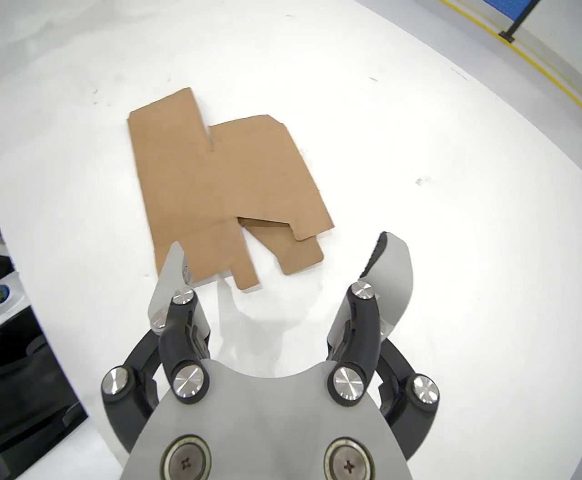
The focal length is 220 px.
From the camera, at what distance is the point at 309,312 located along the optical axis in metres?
0.185

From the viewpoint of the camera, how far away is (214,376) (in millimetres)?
62

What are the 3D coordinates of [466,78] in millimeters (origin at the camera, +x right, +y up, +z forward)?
(280, 234, 304)

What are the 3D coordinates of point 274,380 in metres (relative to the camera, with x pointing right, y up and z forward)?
(-0.002, -0.040, 0.061)

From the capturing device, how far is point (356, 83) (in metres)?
0.285

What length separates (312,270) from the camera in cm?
19.7

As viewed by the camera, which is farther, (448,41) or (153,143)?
(448,41)

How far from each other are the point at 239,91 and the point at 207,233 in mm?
187

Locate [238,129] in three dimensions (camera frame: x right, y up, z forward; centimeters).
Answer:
(-4.6, 11.7, 24.4)

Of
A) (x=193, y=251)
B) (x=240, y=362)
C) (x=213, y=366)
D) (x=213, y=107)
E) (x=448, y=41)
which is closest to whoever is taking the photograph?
(x=213, y=366)

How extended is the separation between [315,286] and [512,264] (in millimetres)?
210

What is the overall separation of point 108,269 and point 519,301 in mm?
381

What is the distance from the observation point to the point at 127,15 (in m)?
0.317

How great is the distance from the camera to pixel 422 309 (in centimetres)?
19.0

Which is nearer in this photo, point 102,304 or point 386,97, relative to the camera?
point 102,304

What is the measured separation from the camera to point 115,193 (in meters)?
0.213

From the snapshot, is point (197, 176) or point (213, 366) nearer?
point (213, 366)

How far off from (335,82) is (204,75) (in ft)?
0.554

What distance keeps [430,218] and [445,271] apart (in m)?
0.055

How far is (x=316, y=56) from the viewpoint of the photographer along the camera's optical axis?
0.981ft

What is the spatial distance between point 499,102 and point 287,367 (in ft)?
1.484

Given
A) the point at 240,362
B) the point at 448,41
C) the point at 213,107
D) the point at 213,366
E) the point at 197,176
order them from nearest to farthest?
1. the point at 213,366
2. the point at 240,362
3. the point at 197,176
4. the point at 213,107
5. the point at 448,41

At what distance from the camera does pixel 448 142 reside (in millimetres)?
262
